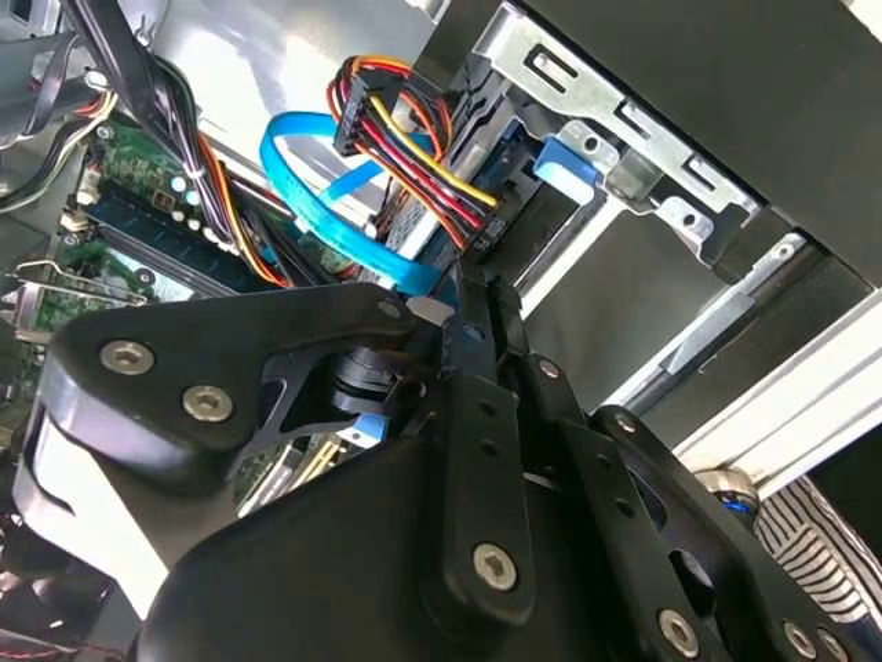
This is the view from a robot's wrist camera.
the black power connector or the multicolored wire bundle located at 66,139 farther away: the multicolored wire bundle
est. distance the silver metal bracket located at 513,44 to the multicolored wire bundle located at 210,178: 6.5 inches
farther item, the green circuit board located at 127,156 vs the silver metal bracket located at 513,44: the green circuit board
